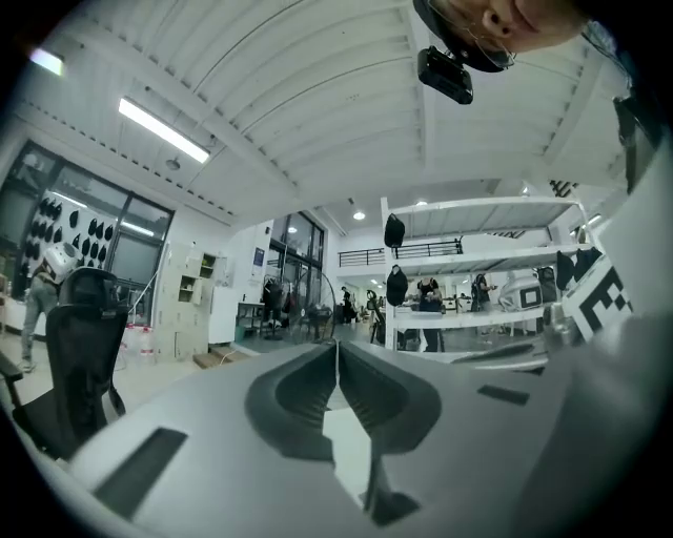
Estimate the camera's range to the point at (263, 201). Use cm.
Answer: Around 266.1 cm.
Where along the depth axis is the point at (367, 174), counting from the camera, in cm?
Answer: 197.3 cm, roughly.
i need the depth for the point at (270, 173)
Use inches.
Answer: 71.0 in, roughly.
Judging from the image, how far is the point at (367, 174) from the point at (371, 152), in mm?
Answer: About 334 mm, straight-line.
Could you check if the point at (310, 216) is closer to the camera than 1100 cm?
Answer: yes
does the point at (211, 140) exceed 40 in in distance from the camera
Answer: yes
